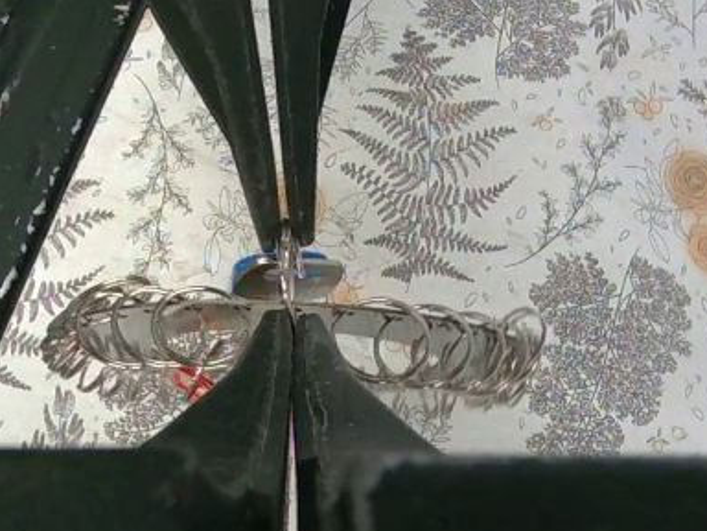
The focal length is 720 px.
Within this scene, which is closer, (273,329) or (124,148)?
(273,329)

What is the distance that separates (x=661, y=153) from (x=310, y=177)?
344 millimetres

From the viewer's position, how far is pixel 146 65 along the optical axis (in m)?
0.394

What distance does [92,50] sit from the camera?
391mm

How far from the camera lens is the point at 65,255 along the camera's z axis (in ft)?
1.168

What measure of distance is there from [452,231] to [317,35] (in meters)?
0.267

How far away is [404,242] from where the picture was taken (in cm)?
38.9

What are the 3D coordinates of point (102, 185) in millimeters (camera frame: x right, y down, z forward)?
(-132, -42, 370)

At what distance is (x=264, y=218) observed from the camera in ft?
0.492

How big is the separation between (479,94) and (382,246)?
0.113 meters

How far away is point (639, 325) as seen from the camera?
39.7cm

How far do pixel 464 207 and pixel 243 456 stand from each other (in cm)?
33.6

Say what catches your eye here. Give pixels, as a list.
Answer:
- blue key [319, 277]

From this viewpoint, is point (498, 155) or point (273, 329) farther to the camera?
point (498, 155)

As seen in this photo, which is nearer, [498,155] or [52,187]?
[52,187]

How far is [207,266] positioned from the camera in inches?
14.43

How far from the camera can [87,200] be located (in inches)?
14.41

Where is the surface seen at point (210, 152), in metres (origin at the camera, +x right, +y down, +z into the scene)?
(-0.078, -0.061, 0.385)
